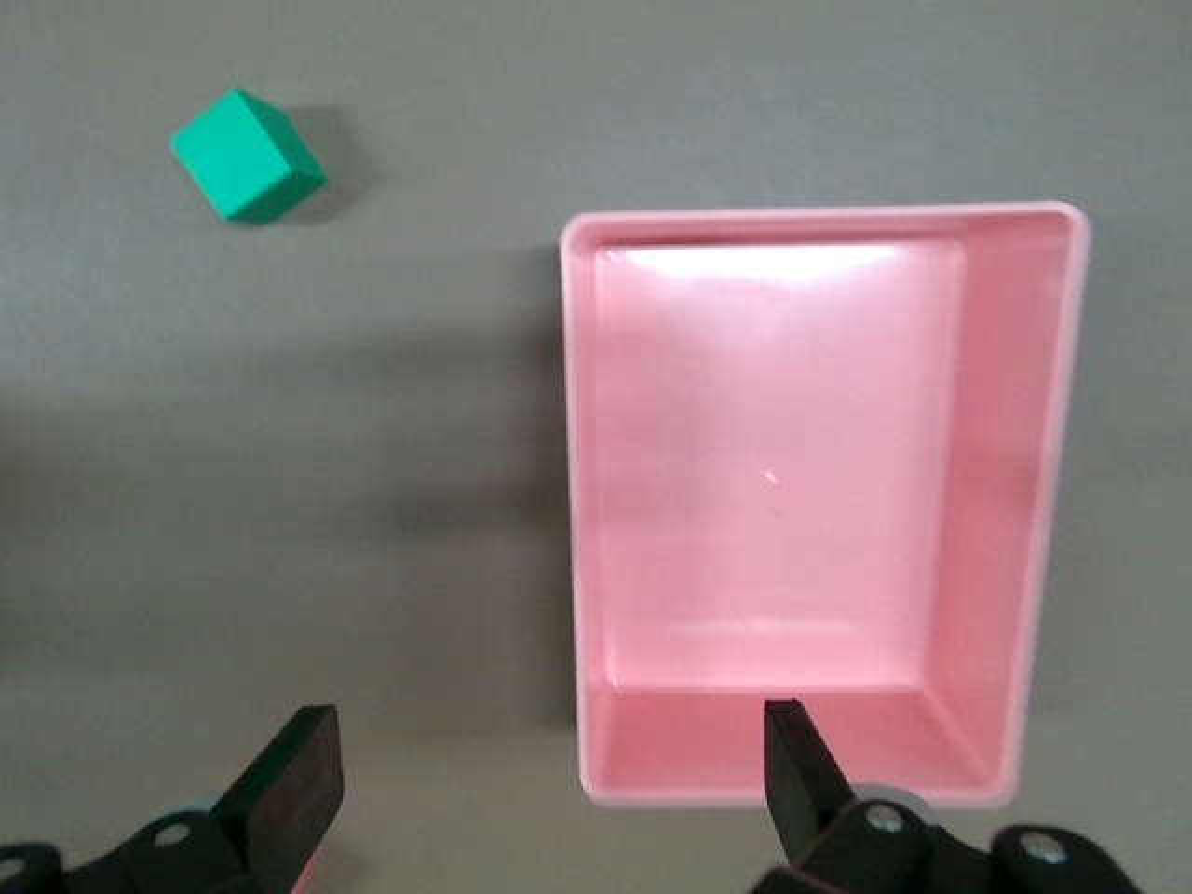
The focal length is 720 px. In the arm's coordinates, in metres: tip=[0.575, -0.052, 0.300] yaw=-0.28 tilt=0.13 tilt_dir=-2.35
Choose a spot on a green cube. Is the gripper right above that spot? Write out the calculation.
Green cube: at (243, 149)
Where the gripper would land: (608, 433)
Error right in the image ≈ -0.190 m
Error up in the image ≈ 0.166 m
Image right, in the arm's axes = (cos(yaw), sin(yaw)) = (cos(-0.28), sin(-0.28)) = (0.961, -0.276)
Image up, in the arm's axes = (-sin(yaw), cos(yaw)) = (0.276, 0.961)
Move = error right × image right + error up × image up = -0.190 × (0.961, -0.276) + 0.166 × (0.276, 0.961) = (-0.137, 0.212) m
Goal = tip + move = (0.575, -0.052) + (-0.137, 0.212) = (0.438, 0.160) m
Length of the move = √((-0.137)² + 0.212²) = 0.252 m
Lined up (within 0.02 m)? 0.252 ≥ 0.02, so no
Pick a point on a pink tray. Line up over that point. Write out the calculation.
Pink tray: at (816, 399)
Where the gripper would land: (608, 433)
Error right in the image ≈ 0.130 m
Error up in the image ≈ 0.021 m
Image right, in the arm's axes = (cos(yaw), sin(yaw)) = (cos(-0.28), sin(-0.28)) = (0.961, -0.276)
Image up, in the arm's axes = (-sin(yaw), cos(yaw)) = (0.276, 0.961)
Move = error right × image right + error up × image up = 0.130 × (0.961, -0.276) + 0.021 × (0.276, 0.961) = (0.131, -0.016) m
Goal = tip + move = (0.575, -0.052) + (0.131, -0.016) = (0.706, -0.068) m
Length of the move = √(0.131² + (-0.016)²) = 0.132 m
Lined up before moving (within 0.02 m)? 0.132 ≥ 0.02, so no
